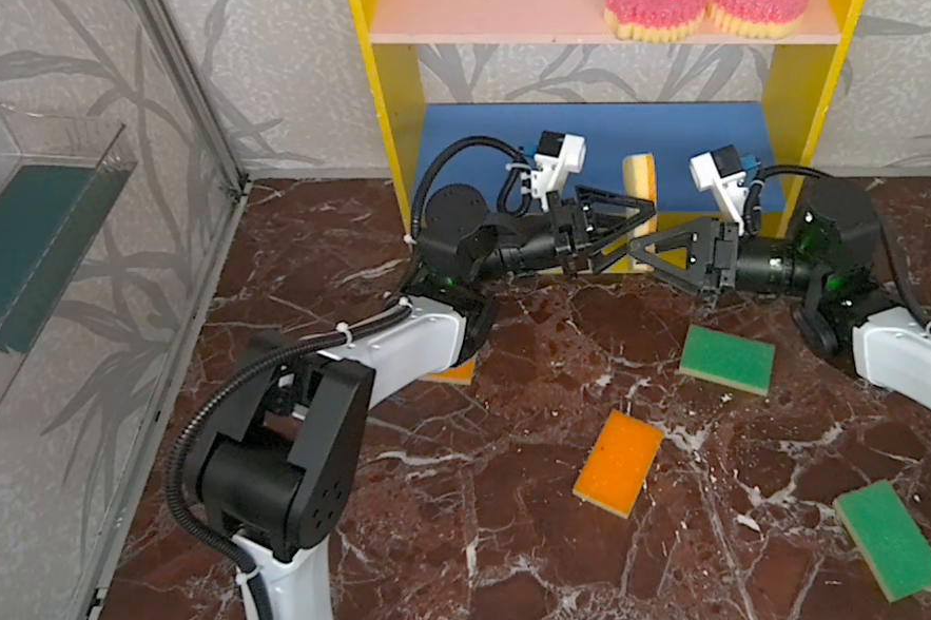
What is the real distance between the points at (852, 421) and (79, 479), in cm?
92.6
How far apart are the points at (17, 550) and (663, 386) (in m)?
0.732
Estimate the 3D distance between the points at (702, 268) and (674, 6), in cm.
26.4
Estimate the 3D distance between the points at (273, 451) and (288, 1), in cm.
71.8
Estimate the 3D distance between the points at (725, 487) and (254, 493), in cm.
58.0
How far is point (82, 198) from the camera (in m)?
0.706
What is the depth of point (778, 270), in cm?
73.9
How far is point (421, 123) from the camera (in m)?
1.115
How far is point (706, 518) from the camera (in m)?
0.891
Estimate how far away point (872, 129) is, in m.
1.228
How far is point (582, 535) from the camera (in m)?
0.879
